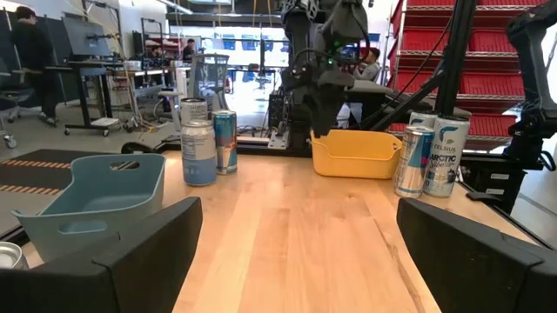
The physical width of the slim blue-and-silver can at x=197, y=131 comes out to six centimetres.
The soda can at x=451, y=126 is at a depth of fifty-four centimetres.
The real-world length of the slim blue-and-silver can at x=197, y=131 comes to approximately thirteen centimetres.
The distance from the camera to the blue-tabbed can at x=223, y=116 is fifty-nine centimetres.
